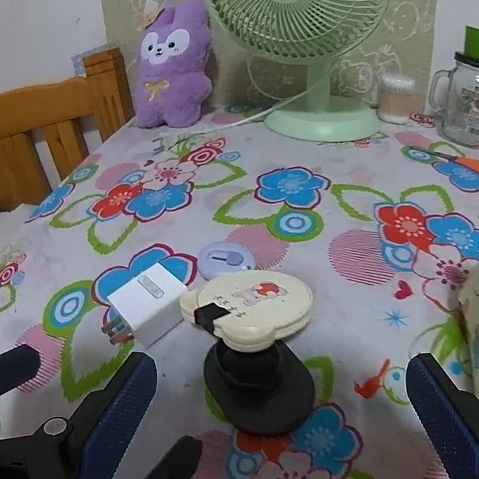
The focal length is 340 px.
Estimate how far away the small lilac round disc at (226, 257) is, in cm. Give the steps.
True span: about 4.1 cm
Edge pixels: (198, 264), (251, 252)
Span in the image = sqrt((251 - 198)^2 + (264 - 252)^2) = 54 px
Depth = focal length * true span / span in the image = 340 * 4.1 / 54 = 25.8 cm
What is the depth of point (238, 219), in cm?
29.7
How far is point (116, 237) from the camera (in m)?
0.286
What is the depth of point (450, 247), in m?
0.265
